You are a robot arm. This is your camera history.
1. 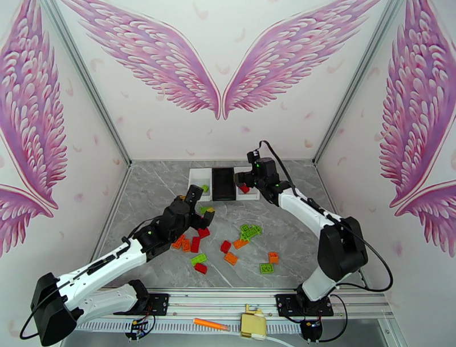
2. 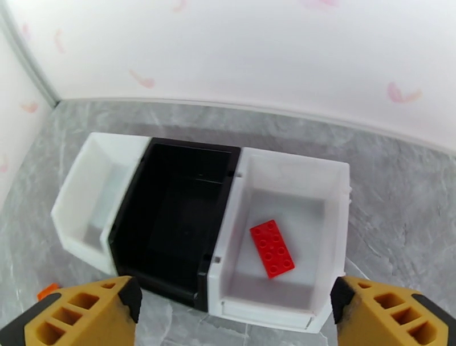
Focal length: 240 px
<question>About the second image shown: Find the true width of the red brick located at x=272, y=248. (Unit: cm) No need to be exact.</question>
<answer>3 cm</answer>
